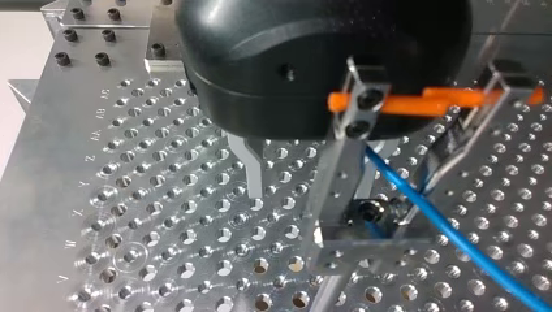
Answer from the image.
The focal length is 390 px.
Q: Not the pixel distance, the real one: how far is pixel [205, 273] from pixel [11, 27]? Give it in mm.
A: 344 millimetres
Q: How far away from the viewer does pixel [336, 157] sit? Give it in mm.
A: 75 millimetres
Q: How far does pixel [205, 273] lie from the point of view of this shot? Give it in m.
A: 0.215 metres
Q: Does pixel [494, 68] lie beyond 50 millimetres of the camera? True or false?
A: True
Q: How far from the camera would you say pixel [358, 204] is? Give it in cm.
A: 10.0 centimetres
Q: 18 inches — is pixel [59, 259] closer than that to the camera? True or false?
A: True
